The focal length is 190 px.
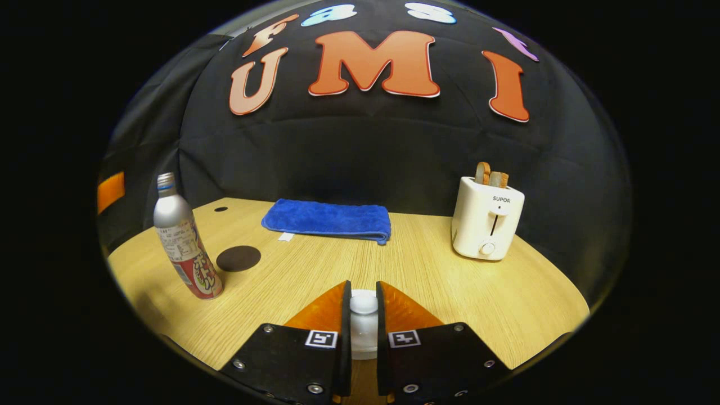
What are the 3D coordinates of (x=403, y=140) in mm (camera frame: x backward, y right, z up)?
(-438, 110, 201)

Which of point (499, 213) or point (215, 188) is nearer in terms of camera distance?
point (499, 213)

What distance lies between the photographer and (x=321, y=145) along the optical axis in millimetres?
479

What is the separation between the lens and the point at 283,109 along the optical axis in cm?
43.9

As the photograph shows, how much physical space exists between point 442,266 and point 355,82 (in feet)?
1.78

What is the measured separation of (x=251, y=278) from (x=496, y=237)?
1.432 ft

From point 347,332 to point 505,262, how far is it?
36.4 cm

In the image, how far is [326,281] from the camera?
0.25 metres

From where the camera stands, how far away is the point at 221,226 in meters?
0.40

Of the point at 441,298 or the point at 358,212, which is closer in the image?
the point at 441,298

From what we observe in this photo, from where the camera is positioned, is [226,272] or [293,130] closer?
[226,272]

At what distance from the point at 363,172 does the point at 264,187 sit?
1.207ft

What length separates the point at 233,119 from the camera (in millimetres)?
475

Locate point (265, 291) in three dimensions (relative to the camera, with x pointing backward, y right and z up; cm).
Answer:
(-20.9, -14.0, -14.0)

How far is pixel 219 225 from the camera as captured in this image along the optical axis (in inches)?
15.67

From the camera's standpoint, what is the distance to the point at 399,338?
63 millimetres

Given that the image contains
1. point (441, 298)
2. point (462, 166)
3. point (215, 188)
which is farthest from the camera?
point (215, 188)

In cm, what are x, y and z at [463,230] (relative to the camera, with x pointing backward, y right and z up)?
(-30.5, 19.8, -5.1)

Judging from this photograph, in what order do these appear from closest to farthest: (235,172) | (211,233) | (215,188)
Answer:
(211,233)
(235,172)
(215,188)

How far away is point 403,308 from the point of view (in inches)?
3.89

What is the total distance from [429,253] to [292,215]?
352 mm

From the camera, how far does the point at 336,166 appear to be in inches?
19.84

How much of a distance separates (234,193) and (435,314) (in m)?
0.81
